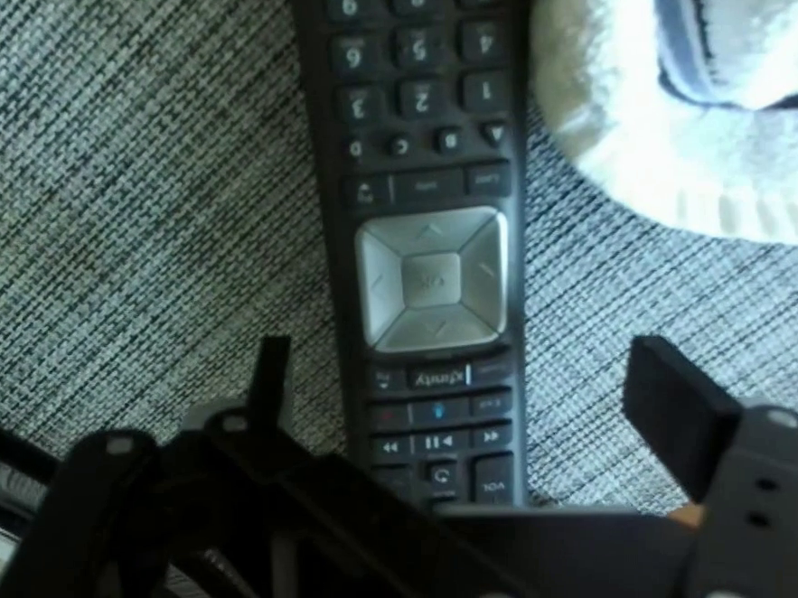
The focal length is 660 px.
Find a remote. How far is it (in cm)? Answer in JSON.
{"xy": [408, 12], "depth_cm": 13.1}
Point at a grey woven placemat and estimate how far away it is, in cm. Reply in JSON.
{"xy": [39, 230], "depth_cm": 17.2}
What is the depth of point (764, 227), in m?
0.150
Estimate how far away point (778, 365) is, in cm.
19.9
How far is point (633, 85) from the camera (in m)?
0.122
